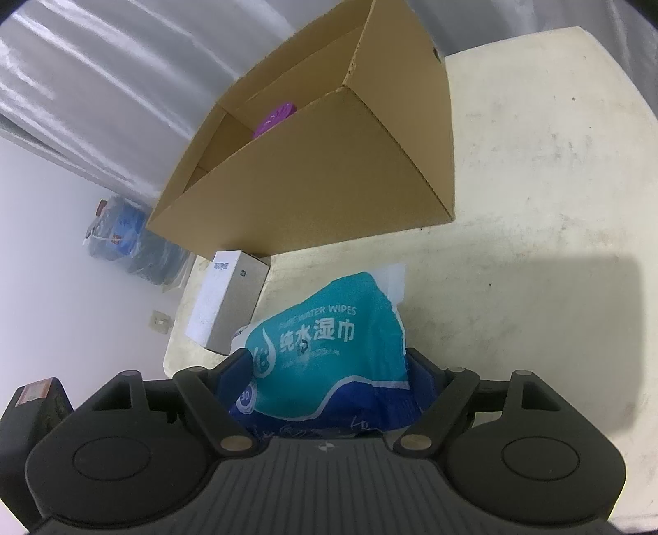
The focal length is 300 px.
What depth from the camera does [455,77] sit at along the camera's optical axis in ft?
0.702

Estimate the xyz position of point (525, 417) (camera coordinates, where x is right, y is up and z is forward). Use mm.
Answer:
(49, -34, 56)

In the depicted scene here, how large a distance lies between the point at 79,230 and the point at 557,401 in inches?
52.15

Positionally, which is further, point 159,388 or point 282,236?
point 282,236

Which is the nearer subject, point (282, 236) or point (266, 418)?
point (266, 418)

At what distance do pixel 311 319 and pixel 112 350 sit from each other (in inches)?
51.02

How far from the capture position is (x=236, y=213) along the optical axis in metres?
0.217

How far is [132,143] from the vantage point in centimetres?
63.4

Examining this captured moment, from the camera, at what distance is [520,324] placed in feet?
0.380

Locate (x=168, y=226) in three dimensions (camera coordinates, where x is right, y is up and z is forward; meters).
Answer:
(-0.155, 0.052, 0.280)

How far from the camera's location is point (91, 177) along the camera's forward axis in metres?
0.821

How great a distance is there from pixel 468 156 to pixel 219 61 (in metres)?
0.515

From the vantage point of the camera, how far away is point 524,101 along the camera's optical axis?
153 mm

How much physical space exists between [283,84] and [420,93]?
250mm

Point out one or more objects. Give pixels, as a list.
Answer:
- purple lid [273, 117]

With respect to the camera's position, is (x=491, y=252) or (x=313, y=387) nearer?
(x=313, y=387)

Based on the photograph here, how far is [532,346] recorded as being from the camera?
0.108 meters

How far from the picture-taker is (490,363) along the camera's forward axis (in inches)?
4.66
